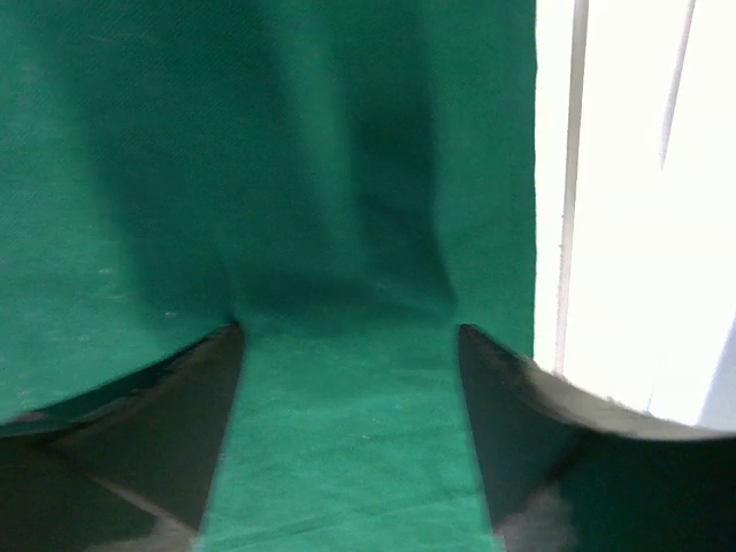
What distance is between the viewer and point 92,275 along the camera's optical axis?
0.420 ft

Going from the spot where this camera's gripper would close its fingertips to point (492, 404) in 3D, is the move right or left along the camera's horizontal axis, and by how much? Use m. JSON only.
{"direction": "right", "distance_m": 0.035}

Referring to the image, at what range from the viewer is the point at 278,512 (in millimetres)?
209

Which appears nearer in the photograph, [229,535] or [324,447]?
[324,447]

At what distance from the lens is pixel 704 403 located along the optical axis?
0.210 metres

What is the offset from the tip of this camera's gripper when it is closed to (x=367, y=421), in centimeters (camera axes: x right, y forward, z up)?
(0.6, 3.1, -3.9)

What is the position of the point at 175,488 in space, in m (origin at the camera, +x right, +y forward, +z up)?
(-0.041, 0.097, -0.045)

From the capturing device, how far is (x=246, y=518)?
208mm

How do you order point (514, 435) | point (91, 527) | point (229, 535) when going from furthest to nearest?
point (229, 535) > point (514, 435) > point (91, 527)

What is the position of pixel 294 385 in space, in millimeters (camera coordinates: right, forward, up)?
(-26, 164, -38)

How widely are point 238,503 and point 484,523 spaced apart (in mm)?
133

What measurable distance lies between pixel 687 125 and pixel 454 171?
69mm

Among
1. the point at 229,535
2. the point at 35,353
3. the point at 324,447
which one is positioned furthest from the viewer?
the point at 229,535

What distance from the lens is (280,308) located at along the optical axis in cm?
14.2

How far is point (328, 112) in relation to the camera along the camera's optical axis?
11.2cm

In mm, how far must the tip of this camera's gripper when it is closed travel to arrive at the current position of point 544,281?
68

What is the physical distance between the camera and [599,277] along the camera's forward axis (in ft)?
0.513

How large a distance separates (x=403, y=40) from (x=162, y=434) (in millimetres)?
102

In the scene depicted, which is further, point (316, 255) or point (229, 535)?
point (229, 535)

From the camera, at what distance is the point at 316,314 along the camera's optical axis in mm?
146

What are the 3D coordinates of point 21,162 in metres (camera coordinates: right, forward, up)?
(-0.084, 0.109, 0.029)

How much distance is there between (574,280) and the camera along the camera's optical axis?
0.155 meters

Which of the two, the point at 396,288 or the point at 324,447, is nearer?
the point at 396,288

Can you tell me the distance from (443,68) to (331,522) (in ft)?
0.674

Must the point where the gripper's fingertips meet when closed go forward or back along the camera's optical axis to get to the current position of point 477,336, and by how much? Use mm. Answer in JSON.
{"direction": "back", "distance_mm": 22}

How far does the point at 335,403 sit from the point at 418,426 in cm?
3.9

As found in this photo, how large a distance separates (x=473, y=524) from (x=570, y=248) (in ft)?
0.561
